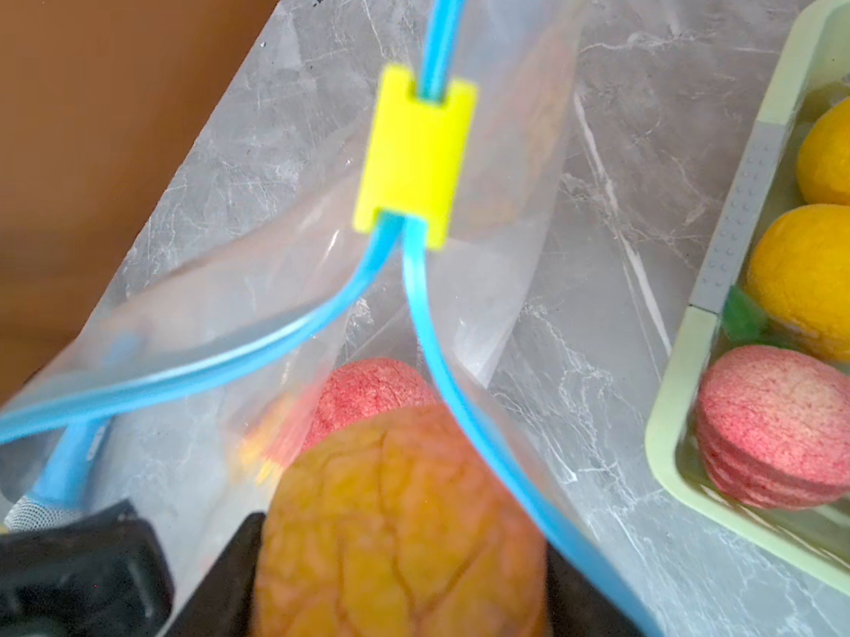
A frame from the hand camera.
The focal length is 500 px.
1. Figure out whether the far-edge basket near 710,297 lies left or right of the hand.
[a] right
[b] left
[a]
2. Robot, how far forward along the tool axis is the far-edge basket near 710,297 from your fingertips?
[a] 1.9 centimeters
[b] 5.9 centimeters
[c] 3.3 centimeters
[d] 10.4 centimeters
[d]
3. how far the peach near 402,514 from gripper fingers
2.3 centimeters.
